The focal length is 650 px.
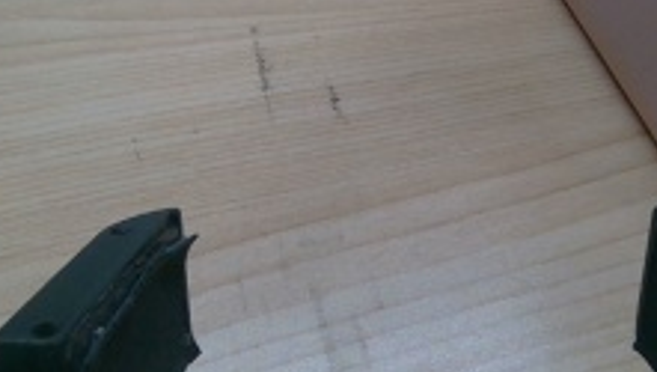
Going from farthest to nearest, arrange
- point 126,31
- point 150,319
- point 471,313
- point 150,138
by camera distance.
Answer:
point 126,31 > point 150,138 > point 471,313 > point 150,319

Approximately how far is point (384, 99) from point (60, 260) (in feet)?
0.357

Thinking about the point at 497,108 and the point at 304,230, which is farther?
the point at 497,108

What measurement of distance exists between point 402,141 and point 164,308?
0.410ft

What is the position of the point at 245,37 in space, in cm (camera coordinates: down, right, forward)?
(-5.1, -2.8, 22.5)

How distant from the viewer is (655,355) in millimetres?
94

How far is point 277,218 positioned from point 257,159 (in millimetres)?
22

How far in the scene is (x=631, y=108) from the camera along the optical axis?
20.7cm

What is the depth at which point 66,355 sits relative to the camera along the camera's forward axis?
0.217 feet

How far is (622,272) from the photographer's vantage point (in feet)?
0.580

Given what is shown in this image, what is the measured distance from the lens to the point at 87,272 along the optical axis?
0.081 m

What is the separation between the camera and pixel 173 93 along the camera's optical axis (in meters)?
0.212

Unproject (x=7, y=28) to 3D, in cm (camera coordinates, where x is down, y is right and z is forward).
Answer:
(-5.5, -11.1, 22.9)

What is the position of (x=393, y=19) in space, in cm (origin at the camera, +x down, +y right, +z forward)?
(-5.9, 2.3, 22.9)

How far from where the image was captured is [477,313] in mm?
171

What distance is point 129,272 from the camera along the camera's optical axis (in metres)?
0.082

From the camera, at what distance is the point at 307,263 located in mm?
180

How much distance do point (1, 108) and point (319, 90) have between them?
0.102 metres

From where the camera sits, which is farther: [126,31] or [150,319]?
[126,31]

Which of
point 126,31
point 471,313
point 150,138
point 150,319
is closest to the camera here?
point 150,319

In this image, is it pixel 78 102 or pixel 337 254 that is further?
pixel 78 102

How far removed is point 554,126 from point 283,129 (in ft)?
0.281

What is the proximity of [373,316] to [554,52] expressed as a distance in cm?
11.5
